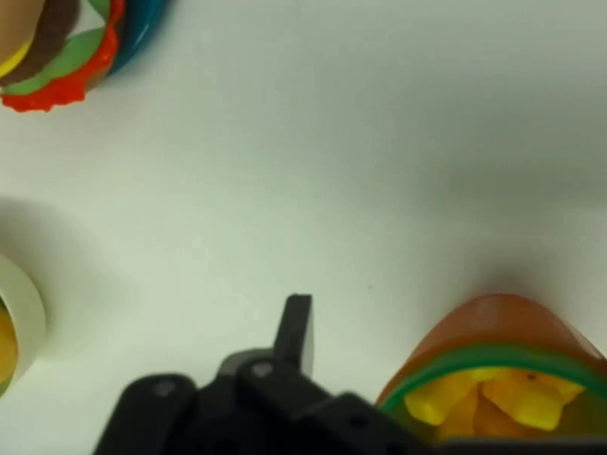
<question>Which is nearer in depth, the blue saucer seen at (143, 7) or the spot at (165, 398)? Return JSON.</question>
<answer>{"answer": "spot at (165, 398)"}</answer>
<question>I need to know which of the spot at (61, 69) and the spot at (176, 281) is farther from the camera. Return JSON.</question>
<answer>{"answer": "spot at (176, 281)"}</answer>
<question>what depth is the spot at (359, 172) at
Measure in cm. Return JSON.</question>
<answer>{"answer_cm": 22.1}</answer>
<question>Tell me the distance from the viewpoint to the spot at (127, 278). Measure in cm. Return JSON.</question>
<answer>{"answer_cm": 26.8}</answer>
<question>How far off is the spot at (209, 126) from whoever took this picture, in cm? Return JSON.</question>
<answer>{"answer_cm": 23.9}</answer>
